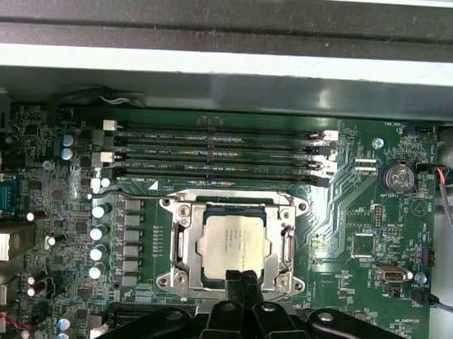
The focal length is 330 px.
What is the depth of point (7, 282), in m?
0.208
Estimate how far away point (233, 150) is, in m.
0.224
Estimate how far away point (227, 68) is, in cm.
7.7
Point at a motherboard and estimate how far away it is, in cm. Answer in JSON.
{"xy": [145, 202], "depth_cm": 22.5}
